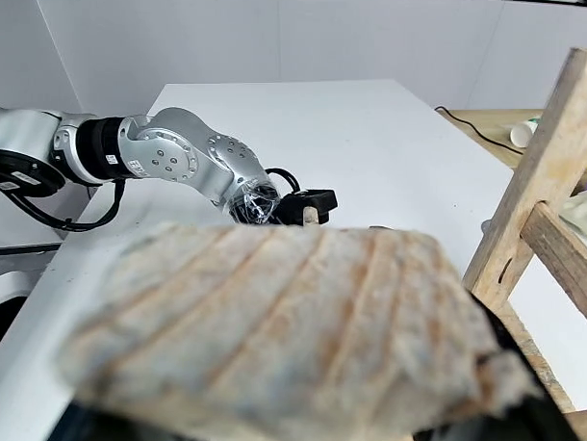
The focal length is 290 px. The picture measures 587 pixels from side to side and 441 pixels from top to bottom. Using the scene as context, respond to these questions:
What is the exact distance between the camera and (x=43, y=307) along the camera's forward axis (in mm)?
306

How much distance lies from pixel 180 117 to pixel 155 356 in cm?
27.1

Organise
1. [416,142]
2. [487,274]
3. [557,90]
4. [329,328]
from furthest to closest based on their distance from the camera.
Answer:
[416,142] > [487,274] > [557,90] > [329,328]

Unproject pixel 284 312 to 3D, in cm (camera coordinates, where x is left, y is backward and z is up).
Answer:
(0.2, -6.3, -2.0)

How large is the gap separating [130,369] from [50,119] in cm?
34.1

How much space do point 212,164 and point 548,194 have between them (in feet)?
0.827

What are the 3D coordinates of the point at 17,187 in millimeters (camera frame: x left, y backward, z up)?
(271, -294, 32)

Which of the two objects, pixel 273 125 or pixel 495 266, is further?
pixel 273 125

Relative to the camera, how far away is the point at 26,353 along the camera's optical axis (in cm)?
26.7

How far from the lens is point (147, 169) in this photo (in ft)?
0.927

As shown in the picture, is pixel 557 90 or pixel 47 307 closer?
pixel 557 90

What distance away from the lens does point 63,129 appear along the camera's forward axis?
0.933 feet

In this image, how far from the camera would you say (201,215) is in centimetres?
41.4

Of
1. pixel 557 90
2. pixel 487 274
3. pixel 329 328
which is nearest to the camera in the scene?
pixel 329 328

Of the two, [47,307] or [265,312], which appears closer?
[265,312]

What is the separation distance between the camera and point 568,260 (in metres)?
0.152

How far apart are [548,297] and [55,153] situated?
0.507m

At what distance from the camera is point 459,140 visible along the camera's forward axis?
574 mm

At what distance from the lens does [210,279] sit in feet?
0.224

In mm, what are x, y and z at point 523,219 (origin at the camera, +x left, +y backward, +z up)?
(-146, -182, 1)

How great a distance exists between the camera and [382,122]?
0.653 metres

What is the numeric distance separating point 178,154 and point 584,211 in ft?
1.711

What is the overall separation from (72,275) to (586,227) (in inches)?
25.07
